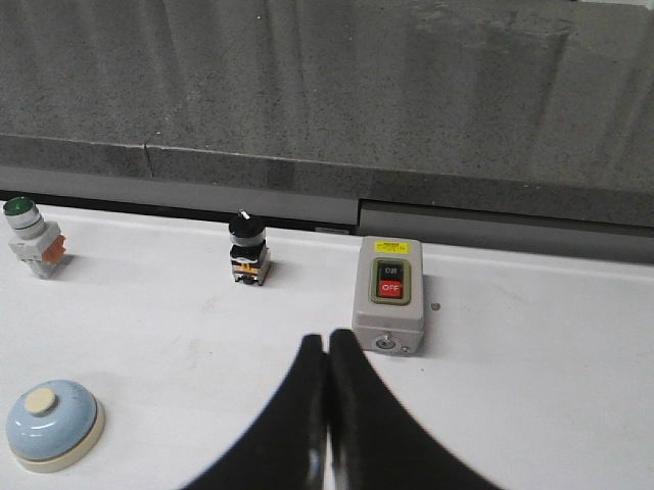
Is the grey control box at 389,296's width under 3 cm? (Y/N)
N.
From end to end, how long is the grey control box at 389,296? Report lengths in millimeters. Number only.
107
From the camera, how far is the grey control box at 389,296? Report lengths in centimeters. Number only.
41.8
